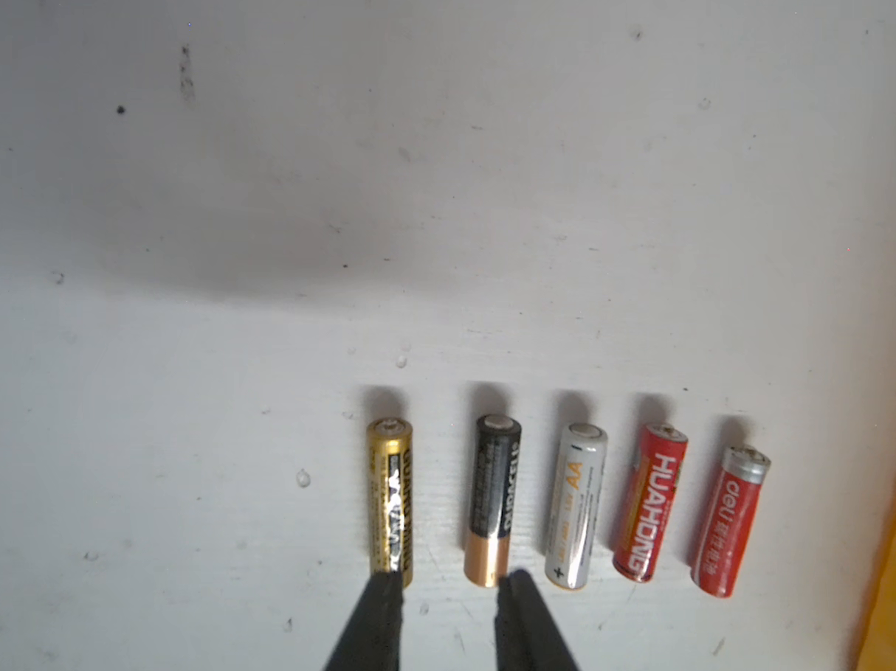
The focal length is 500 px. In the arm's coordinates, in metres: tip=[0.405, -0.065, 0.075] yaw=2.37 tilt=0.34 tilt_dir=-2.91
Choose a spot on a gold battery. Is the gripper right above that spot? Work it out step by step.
Gold battery: pixel (389, 433)
Going straight down, the gripper lands at: (418, 447)
Error right in the image: about -0.010 m
Error up in the image: about 0.009 m
Image right, in the arm's axes = (cos(yaw), sin(yaw)) = (cos(2.37), sin(2.37)) = (-0.717, 0.697)
Image up, in the arm's axes = (-sin(yaw), cos(yaw)) = (-0.697, -0.717)
Move = error right * image right + error up * image up = -0.010 * (-0.717, 0.697) + 0.009 * (-0.697, -0.717) = (0.001, -0.013) m
Target = tip + move = (0.405, -0.065) + (0.001, -0.013) = (0.406, -0.078) m
Distance to move = sqrt(0.001^2 + (-0.013)^2) = 0.013 m
Lined up (within 0.02 m)? 0.013 < 0.02, so yes
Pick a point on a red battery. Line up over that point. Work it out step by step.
Red battery: pixel (660, 439)
Going straight down, the gripper lands at: (418, 447)
Error right in the image: about 0.074 m
Error up in the image: about 0.001 m
Image right, in the arm's axes = (cos(yaw), sin(yaw)) = (cos(2.37), sin(2.37)) = (-0.717, 0.697)
Image up, in the arm's axes = (-sin(yaw), cos(yaw)) = (-0.697, -0.717)
Move = error right * image right + error up * image up = 0.074 * (-0.717, 0.697) + 0.001 * (-0.697, -0.717) = (-0.054, 0.051) m
Target = tip + move = (0.405, -0.065) + (-0.054, 0.051) = (0.351, -0.014) m
Distance to move = sqrt((-0.054)^2 + 0.051^2) = 0.074 m
Lined up to begin with (within 0.02 m)? 0.074 >= 0.02, so no
